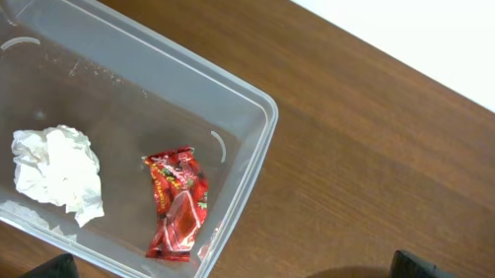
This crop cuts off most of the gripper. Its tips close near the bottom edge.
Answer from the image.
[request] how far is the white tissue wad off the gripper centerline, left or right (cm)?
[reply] left: 16.8
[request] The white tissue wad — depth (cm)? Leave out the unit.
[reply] 29.7
